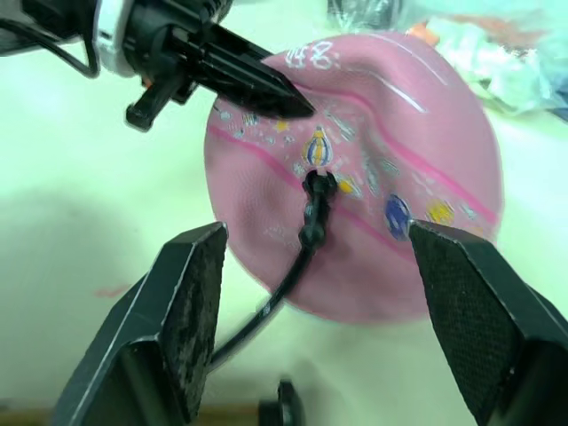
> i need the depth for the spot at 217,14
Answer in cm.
About 20.1 centimeters.
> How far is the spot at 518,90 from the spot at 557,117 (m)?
About 0.084 meters, straight-line.
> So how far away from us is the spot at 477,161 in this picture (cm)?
Depth: 15.3 centimeters.
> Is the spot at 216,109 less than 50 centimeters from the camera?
yes
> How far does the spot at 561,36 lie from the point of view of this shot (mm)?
Roughly 458 millimeters.
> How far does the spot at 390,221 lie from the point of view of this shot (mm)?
The depth is 172 millimeters.
